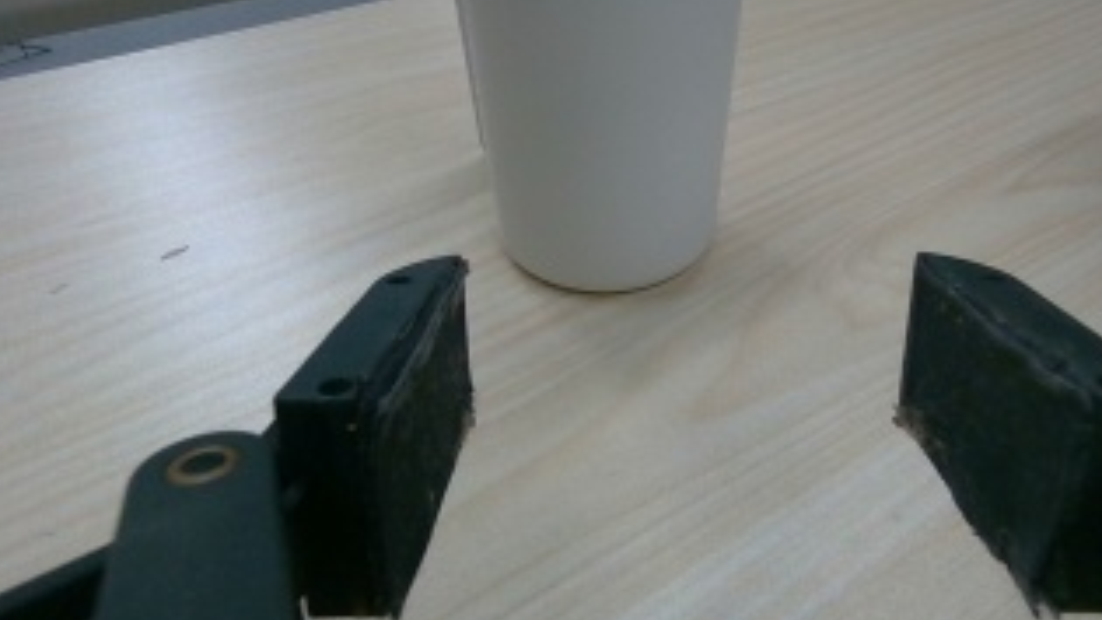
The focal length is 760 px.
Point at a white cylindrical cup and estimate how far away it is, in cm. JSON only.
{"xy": [603, 78], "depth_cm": 18.1}
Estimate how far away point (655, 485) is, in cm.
17.1
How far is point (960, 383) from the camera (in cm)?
8.7
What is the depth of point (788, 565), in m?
0.155
